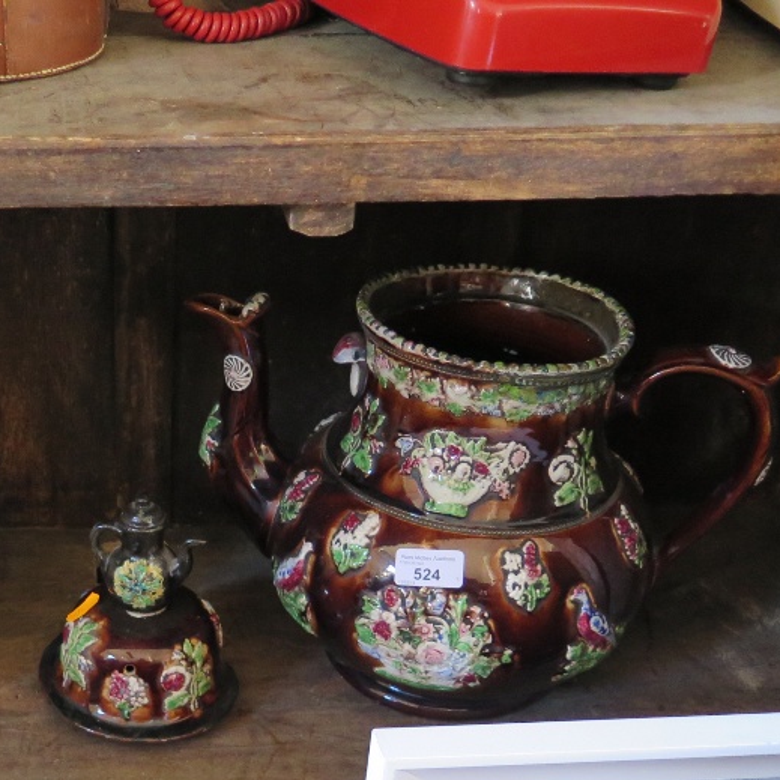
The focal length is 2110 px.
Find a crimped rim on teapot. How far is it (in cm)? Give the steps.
Pixel: (513, 293)
Edges: (356, 308), (633, 338)
Size in the image = √((633 - 356)² + (338 - 308)²) = 279 px
True size ≈ 15.1 cm
Distance = focal length × true size / size in the image = 2110 × 15.1 / 279 = 114.2 cm
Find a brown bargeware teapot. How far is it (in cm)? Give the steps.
Pixel: (462, 483)
Edges: (241, 514), (768, 438)
Size in the image = √((768 - 241)² + (514 - 438)²) = 532 px
True size ≈ 29.9 cm
Distance = focal length × true size / size in the image = 2110 × 29.9 / 532 = 118.6 cm
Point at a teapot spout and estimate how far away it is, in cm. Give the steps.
Pixel: (242, 417)
Edges: (230, 299), (263, 549)
Size in the image = √((263 - 230)² + (549 - 299)²) = 252 px
True size ≈ 15.0 cm
Distance = focal length × true size / size in the image = 2110 × 15.0 / 252 = 125.6 cm
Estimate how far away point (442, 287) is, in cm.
123.6
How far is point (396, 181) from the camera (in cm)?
103.3
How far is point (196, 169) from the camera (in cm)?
102.5
